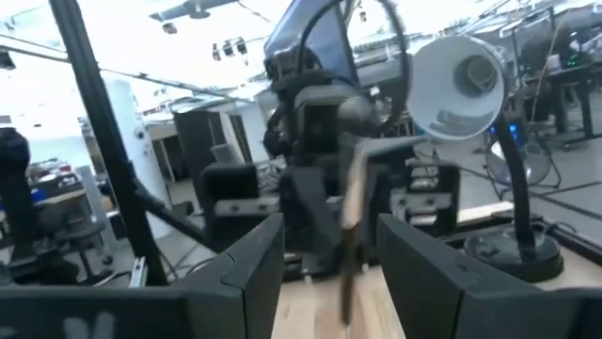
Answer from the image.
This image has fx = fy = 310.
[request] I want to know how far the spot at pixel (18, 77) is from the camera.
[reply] 149.7 in
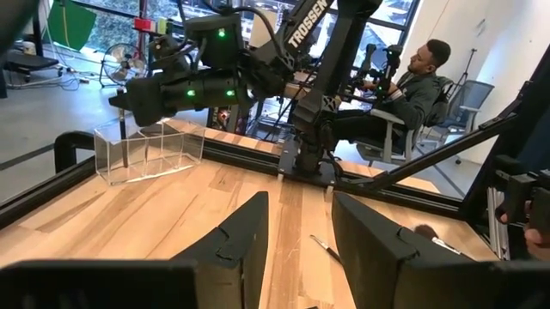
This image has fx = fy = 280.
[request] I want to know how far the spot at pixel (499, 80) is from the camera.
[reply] 129.9 in
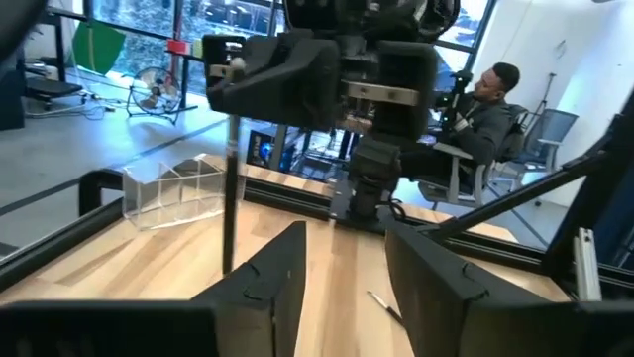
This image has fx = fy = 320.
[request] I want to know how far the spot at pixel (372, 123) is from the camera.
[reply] 8.5 in
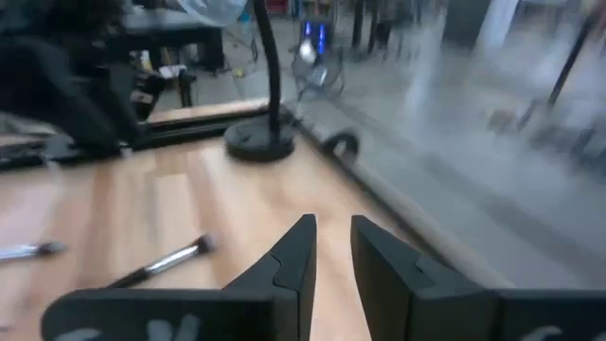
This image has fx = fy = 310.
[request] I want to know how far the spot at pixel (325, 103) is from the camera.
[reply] 122.4 in
